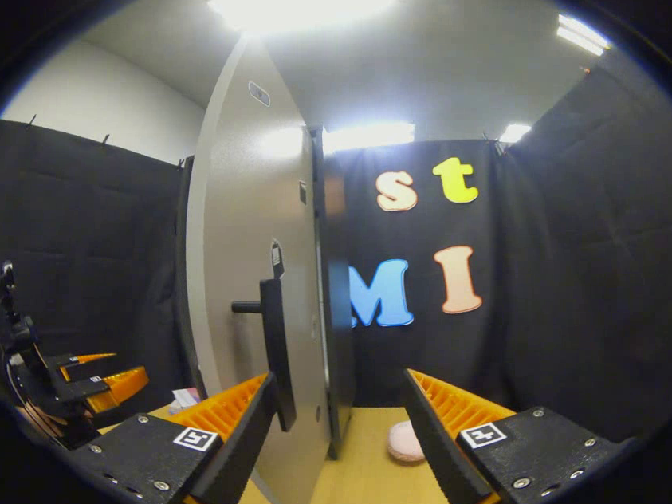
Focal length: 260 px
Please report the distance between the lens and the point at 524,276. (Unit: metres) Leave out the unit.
0.735

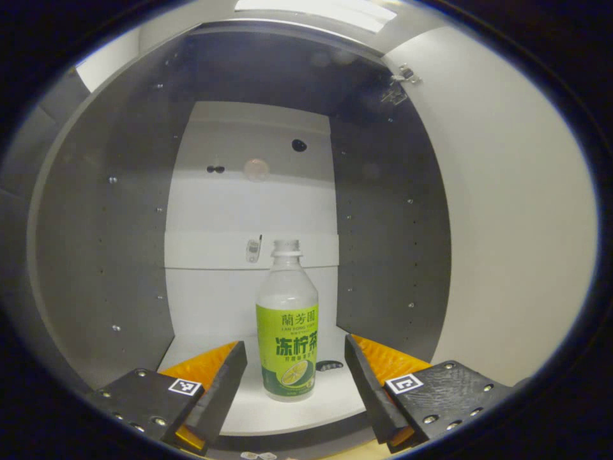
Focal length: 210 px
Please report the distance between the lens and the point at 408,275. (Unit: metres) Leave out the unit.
0.261

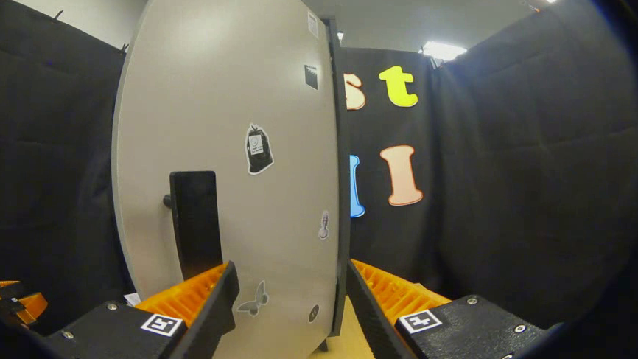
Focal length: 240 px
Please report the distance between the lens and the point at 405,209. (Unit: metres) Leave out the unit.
0.949

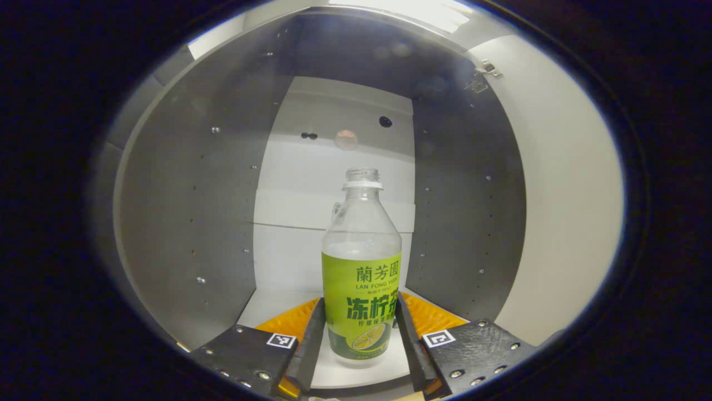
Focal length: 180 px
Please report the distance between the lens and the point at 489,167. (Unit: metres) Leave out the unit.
0.218

